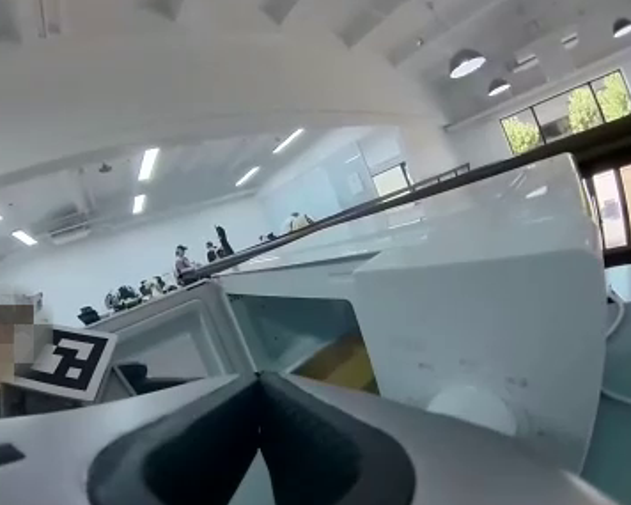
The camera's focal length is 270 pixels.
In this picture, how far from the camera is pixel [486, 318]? 9 centimeters or so.
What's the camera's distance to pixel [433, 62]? Depth: 413 centimeters.
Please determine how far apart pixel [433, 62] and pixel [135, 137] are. 496 centimeters
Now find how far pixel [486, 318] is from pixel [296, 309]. Best guess: 44 centimeters.
